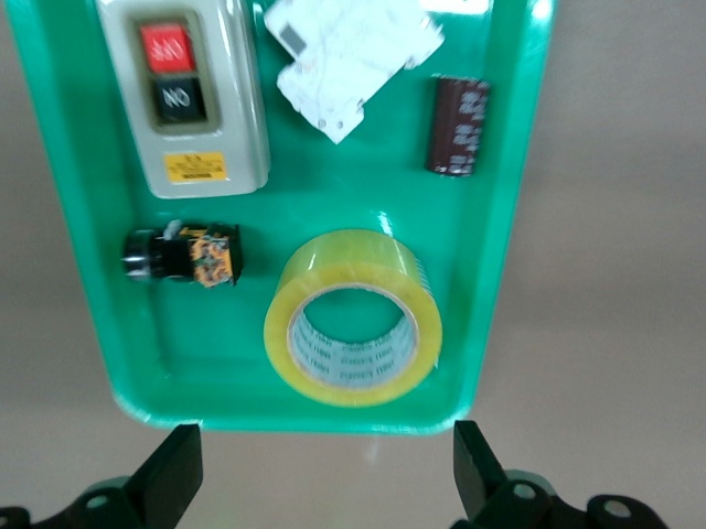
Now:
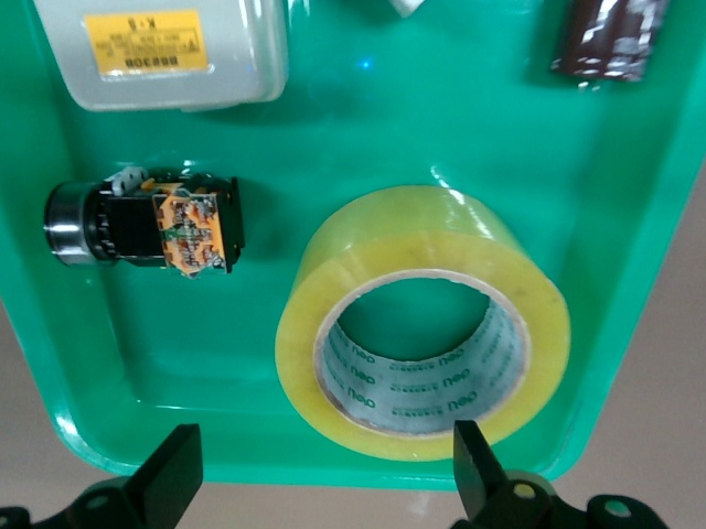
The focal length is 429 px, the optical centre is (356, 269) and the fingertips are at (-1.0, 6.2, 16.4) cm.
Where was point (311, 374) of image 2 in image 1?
[286, 348]
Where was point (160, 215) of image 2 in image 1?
[192, 251]
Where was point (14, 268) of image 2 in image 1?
[99, 285]
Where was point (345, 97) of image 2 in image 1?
[306, 177]
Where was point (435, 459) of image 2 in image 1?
[368, 405]
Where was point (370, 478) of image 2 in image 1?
[329, 426]
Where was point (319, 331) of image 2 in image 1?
[290, 320]
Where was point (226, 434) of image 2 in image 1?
[231, 397]
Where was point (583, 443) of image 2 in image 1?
[469, 395]
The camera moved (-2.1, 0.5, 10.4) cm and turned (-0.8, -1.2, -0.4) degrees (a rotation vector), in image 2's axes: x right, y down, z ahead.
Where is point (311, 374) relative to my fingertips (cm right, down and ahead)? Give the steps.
Same point in image 1: (286, 348)
Lens distortion: small
Corrected for the turn = (286, 348) rotated by (0.8, 1.2, 0.4) degrees = (295, 341)
Shift in y = 341 - 374 = -33 px
Pixels from centre = 341 - 269 = 72 px
Depth = (focal length × move down - pixels from centre × move ahead) / shift = (429 × 0.5 - 72 × 10.4) / (-33) = (214.5 - 748.8) / (-33) = -534.3 / (-33) = 16.2 cm
Right of the camera = (x - centre x) × depth / focal length = (311 - 356) × 16.2 / 429 = -1.7 cm
Down from the camera = (y - centre y) × depth / focal length = (374 - 269) × 16.2 / 429 = 4.0 cm
Offset = (right, down, depth) - fingertips = (-1.7, 4.0, 16.2) - (-1.0, 6.2, 16.4) = (-0.7, -2.2, -0.2) cm
Between the fingers? no
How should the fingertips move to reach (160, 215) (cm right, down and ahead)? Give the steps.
Same point in image 1: (192, 251)
Lens distortion: small
Corrected for the turn = (192, 251) rotated by (0.8, 1.2, 0.4) degrees = (202, 244)
Shift in x = 202 - 160 = 42 px
Pixels from centre = 202 - 356 = -154 px
Depth = (focal length × move right - pixels from centre × move ahead) / shift = (429 × (-2.1) - (-154) × 10.4) / 42 = (-900.9 - (-1601.6)) / 42 = 700.7 / 42 = 16.7 cm
Right of the camera = (x - centre x) × depth / focal length = (160 - 356) × 16.7 / 429 = -7.6 cm
Down from the camera = (y - centre y) × depth / focal length = (215 - 269) × 16.7 / 429 = -2.1 cm
Offset = (right, down, depth) - fingertips = (-7.6, -2.1, 16.7) - (-1.0, 6.2, 16.4) = (-6.6, -8.3, 0.3) cm
Between the fingers? no
